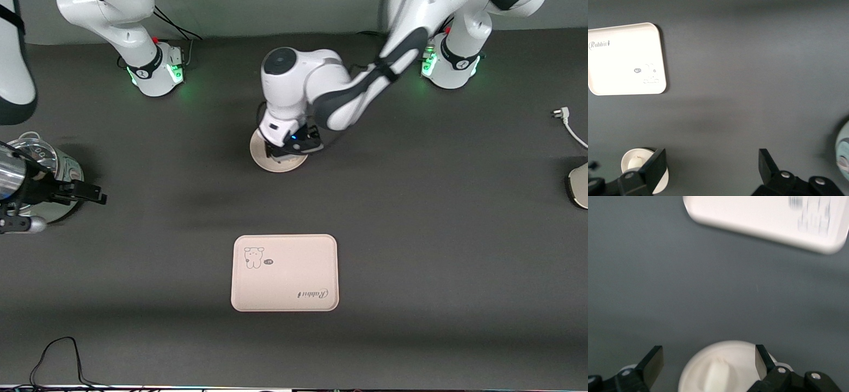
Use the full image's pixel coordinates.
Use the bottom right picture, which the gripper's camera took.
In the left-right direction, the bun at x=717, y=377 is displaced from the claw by 0.7cm to the right.
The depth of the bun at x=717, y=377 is 29.9cm.
